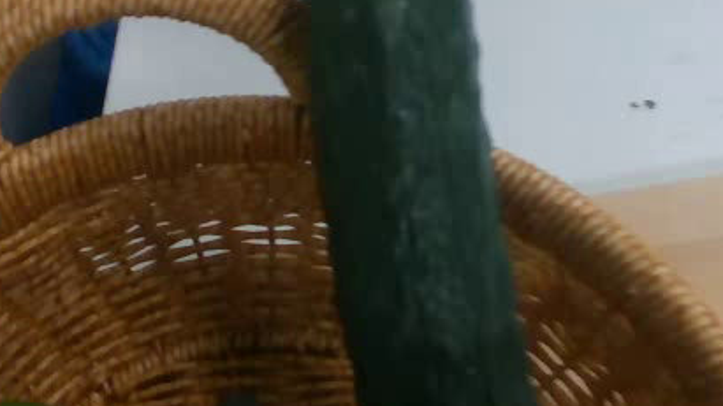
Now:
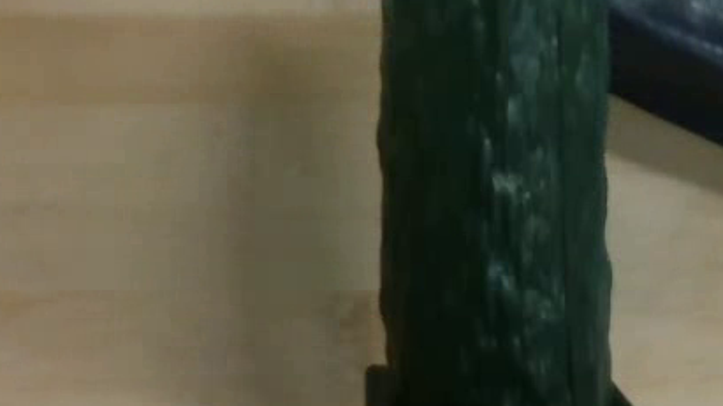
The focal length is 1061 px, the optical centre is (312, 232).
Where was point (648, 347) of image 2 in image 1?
out of view
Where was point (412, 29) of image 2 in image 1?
moved
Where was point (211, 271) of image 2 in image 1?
out of view
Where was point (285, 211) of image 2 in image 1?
out of view
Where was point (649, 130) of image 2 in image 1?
out of view
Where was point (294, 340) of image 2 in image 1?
out of view
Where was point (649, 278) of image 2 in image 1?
out of view
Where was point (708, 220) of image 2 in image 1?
out of view
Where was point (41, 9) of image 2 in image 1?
out of view
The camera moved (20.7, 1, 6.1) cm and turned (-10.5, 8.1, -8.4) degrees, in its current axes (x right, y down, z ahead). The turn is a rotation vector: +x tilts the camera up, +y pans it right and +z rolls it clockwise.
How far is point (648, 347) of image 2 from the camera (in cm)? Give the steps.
Match in image 1: out of view, so can't triangulate
Depth ≈ 25.6 cm
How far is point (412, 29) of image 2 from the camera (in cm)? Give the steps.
Match in image 1: it moved, so can't triangulate
Depth ≈ 14.1 cm
